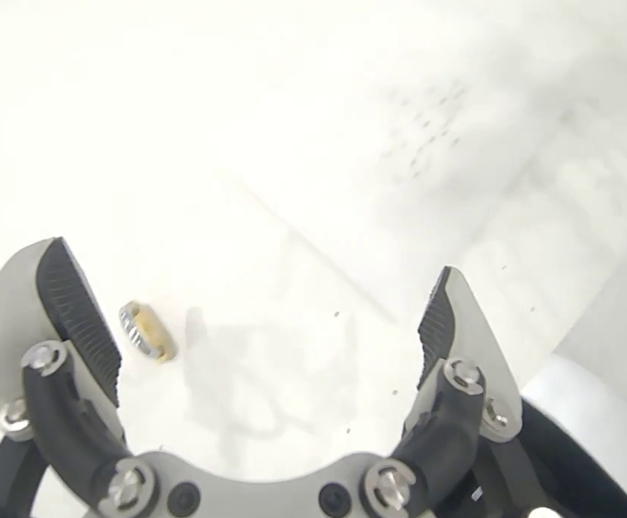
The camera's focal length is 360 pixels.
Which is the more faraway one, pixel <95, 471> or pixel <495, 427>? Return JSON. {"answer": "pixel <495, 427>"}
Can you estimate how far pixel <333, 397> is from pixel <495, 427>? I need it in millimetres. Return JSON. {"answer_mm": 194}
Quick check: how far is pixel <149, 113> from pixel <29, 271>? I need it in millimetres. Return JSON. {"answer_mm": 234}
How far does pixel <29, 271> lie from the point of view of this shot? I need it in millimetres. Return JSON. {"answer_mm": 83}
